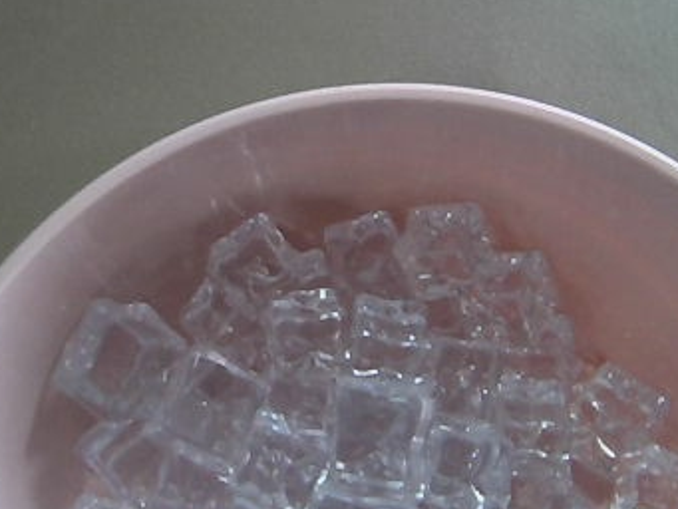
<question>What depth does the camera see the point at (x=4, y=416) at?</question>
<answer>21 centimeters.</answer>
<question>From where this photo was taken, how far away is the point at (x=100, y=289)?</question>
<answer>22 centimeters.</answer>
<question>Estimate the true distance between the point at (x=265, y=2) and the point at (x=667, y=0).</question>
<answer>12 centimeters.</answer>
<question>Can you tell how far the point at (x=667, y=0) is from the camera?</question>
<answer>29 centimeters.</answer>
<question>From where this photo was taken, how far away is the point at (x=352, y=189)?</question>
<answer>23 centimeters.</answer>
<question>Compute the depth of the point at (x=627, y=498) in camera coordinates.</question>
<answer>24 centimeters.</answer>
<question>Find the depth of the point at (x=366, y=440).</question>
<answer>23 centimeters.</answer>
